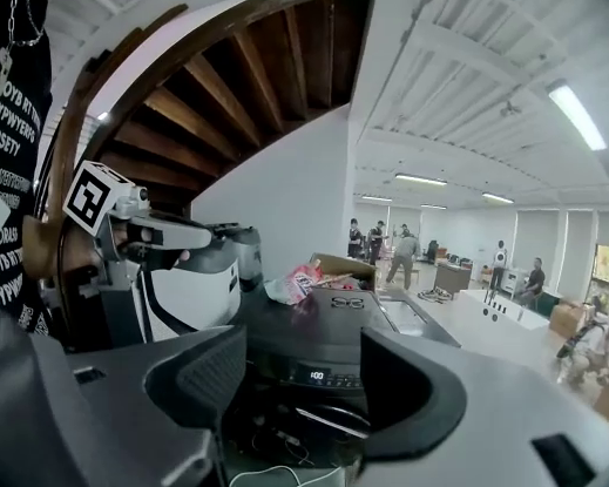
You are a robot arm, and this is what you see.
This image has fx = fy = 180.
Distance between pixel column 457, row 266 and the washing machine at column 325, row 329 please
Best guess: 474.0 cm.

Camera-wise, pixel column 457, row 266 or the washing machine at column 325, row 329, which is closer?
Should be the washing machine at column 325, row 329.

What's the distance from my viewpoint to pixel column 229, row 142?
Maybe 147.4 cm.

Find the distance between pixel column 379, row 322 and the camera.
Pixel column 379, row 322 sits about 63.2 cm away.

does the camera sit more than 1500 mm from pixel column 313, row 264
No.

